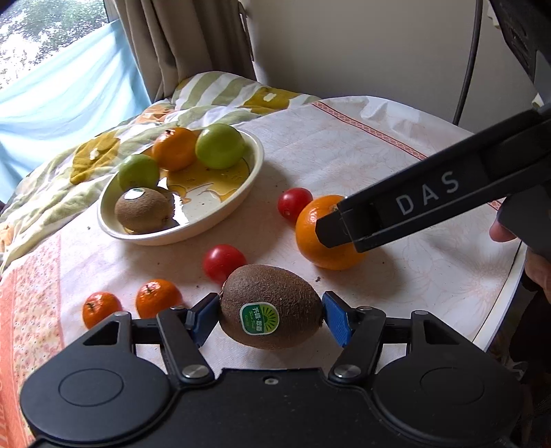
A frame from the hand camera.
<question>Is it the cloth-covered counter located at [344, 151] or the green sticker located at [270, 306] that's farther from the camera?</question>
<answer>the cloth-covered counter</answer>
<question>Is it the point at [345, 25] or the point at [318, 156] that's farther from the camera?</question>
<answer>the point at [345, 25]</answer>
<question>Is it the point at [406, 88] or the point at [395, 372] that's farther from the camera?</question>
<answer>the point at [406, 88]</answer>
